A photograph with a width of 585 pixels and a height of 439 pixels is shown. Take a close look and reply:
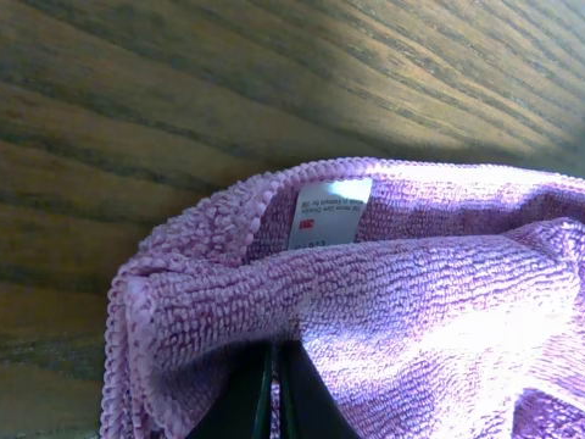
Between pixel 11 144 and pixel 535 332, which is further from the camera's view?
pixel 535 332

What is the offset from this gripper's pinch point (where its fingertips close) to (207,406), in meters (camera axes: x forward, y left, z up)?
(-0.019, 0.011, -0.003)

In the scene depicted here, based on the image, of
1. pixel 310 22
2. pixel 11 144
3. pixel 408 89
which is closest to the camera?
pixel 11 144

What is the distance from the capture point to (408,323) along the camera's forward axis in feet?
0.325

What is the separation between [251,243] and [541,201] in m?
0.105

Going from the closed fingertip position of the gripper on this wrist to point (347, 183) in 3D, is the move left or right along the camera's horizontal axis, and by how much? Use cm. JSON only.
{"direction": "right", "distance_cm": 1.9}

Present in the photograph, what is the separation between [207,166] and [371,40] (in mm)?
55

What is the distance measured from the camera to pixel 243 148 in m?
0.088

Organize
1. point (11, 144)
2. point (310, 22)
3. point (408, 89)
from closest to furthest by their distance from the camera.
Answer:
1. point (11, 144)
2. point (310, 22)
3. point (408, 89)

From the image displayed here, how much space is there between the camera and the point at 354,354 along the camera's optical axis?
0.098 meters

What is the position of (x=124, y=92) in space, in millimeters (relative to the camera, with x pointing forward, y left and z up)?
(72, 32, 24)

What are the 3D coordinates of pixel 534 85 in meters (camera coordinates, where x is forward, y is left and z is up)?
(0.150, -0.089, 0.049)

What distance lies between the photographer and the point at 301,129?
9.6 centimetres

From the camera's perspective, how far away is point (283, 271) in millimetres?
81

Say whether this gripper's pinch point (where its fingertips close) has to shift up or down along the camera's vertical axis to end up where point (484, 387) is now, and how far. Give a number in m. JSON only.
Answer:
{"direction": "down", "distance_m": 0.022}

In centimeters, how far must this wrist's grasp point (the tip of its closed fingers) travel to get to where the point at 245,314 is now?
2.6

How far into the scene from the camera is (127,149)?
7.5 cm

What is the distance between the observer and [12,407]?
72 millimetres

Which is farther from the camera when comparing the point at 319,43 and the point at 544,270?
the point at 544,270

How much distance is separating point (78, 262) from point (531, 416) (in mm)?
164

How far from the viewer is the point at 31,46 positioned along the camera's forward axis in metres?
0.063

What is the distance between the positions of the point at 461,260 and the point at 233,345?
0.211 ft

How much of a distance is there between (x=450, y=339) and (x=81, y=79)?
0.363 ft

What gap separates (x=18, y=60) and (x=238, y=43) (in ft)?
0.134

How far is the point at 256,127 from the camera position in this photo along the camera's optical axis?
8.9 centimetres

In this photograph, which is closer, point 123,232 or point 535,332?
point 123,232

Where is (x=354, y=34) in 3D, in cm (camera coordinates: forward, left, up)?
(10.0, -1.5, 4.6)
